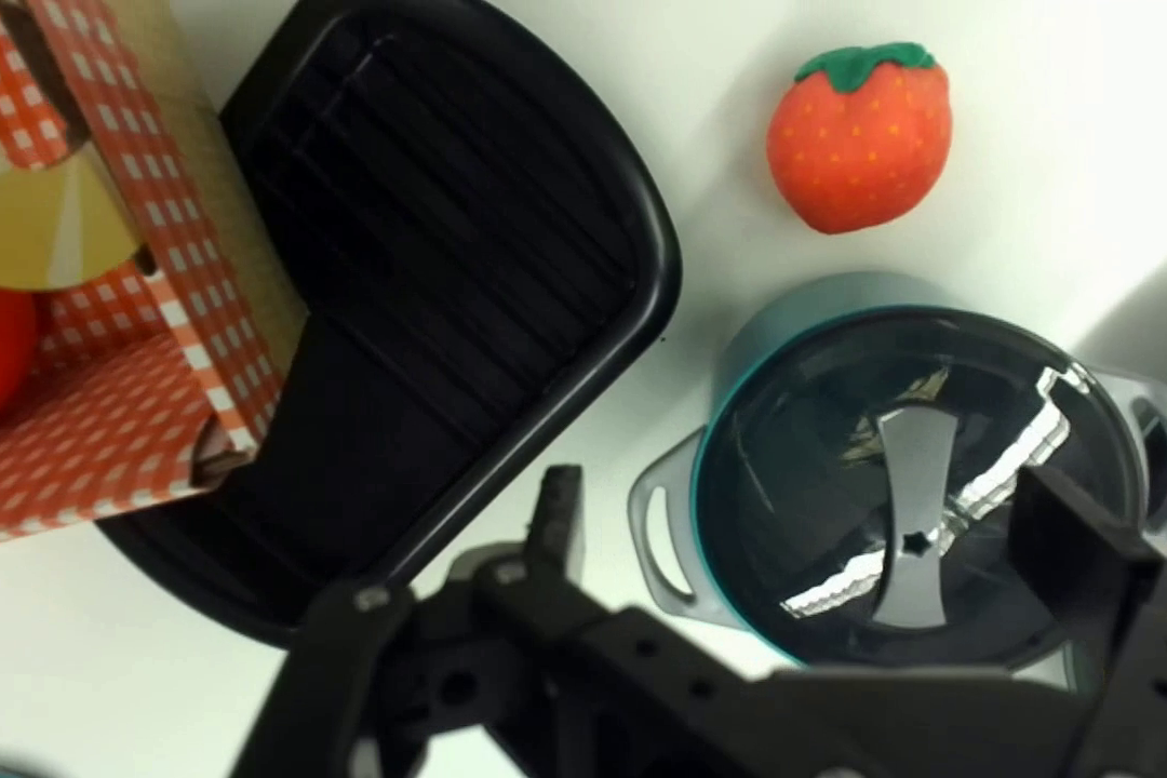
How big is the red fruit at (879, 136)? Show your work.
Physical size: about 5.0 cm
Endpoints: (768, 148), (950, 129)
Size in pixels = sqrt((950 - 768)^2 + (148 - 129)^2) = 183 px
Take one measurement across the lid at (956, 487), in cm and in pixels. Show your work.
Physical size: about 11.2 cm
Endpoints: (695, 487), (1141, 487)
Size in pixels = 1141 - 695 = 446 px
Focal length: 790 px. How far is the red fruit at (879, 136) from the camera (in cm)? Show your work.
Distance from the camera = focal length * physical size / size in pixels = 790 * 5.0 / 183 = 21.6 cm
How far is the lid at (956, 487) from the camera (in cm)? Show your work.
Distance from the camera = focal length * physical size / size in pixels = 790 * 11.2 / 446 = 19.8 cm
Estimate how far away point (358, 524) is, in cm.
32.5
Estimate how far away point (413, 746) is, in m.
0.109
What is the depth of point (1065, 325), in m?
0.272
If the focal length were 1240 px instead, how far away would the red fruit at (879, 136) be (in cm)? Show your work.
Distance from the camera = focal length * physical size / size in pixels = 1240 * 5.0 / 183 = 33.9 cm
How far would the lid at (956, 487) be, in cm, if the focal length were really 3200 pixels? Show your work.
Distance from the camera = focal length * physical size / size in pixels = 3200 * 11.2 / 446 = 80.4 cm
